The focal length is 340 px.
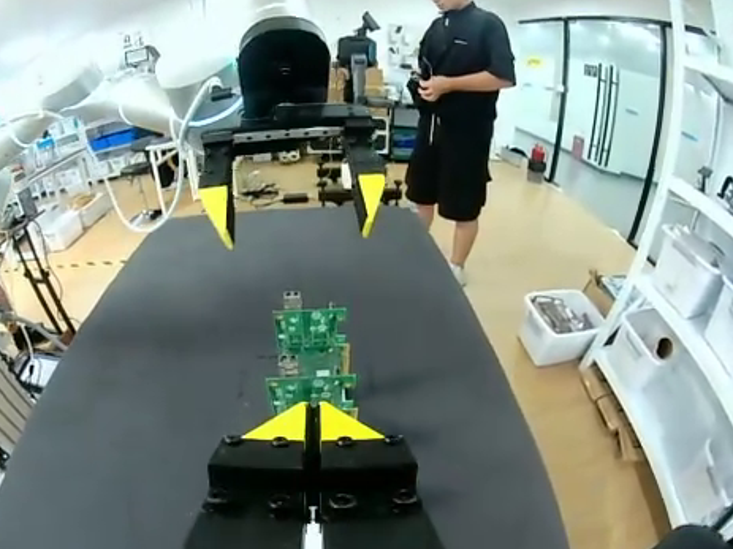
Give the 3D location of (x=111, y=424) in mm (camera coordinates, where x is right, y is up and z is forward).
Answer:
(-313, -189, 296)

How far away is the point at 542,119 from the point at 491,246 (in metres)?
3.104

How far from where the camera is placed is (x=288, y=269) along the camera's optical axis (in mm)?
594

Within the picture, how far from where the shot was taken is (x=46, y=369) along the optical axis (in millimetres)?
720

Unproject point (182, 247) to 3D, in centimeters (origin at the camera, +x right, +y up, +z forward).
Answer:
(-39.9, 6.3, 65.5)

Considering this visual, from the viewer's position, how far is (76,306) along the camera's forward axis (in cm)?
146.2

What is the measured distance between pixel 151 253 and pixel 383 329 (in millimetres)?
538

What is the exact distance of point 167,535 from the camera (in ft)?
0.675

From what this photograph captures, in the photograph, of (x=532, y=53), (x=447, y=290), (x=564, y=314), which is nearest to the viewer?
(x=447, y=290)

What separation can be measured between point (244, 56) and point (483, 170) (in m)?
1.332

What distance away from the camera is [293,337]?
0.984ft

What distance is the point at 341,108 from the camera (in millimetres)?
247

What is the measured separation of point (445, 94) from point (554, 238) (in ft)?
6.020

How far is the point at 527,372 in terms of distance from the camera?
135.2cm

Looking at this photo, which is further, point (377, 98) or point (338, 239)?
point (377, 98)

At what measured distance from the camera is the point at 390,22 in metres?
3.350

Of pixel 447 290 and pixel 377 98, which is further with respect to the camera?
pixel 377 98

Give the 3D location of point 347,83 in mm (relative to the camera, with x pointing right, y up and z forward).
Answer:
(-112, 1528, 2357)

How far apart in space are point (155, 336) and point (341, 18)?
14.008ft

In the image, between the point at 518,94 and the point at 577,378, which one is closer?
the point at 577,378

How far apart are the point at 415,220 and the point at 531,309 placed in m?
0.951

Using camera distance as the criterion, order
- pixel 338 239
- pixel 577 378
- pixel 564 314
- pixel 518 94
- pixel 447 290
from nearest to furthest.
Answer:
pixel 447 290 → pixel 338 239 → pixel 577 378 → pixel 564 314 → pixel 518 94

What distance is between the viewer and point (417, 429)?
344 mm
